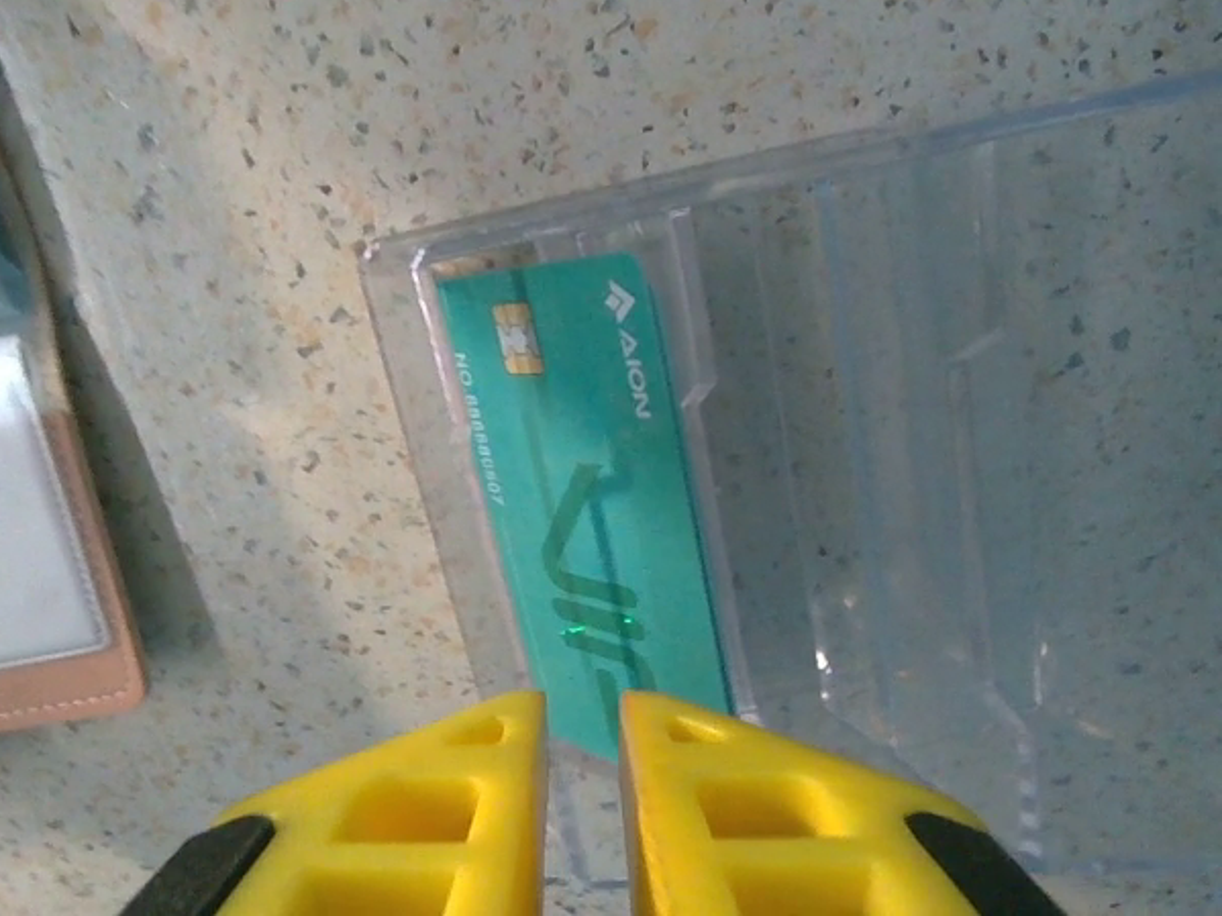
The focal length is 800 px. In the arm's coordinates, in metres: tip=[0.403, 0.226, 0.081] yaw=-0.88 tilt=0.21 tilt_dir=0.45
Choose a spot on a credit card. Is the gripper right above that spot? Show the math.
Credit card: pixel (557, 343)
Going straight down, the gripper lands at: (570, 587)
Gap right in the picture ≈ -0.002 m
Gap up in the picture ≈ 0.040 m
Picture right, in the arm's axes = (cos(yaw), sin(yaw)) = (cos(-0.88), sin(-0.88)) = (0.637, -0.771)
Picture up, in the arm's axes = (-sin(yaw), cos(yaw)) = (0.771, 0.637)
Move = gap right × picture right + gap up × picture up = -0.002 × (0.637, -0.771) + 0.040 × (0.771, 0.637) = (0.030, 0.027) m
New position = tip + move = (0.403, 0.226) + (0.030, 0.027) = (0.433, 0.253) m
Distance to move = √(0.030² + 0.027²) = 0.040 m
Lined up (within 0.02 m)? 0.040 ≥ 0.02, so no
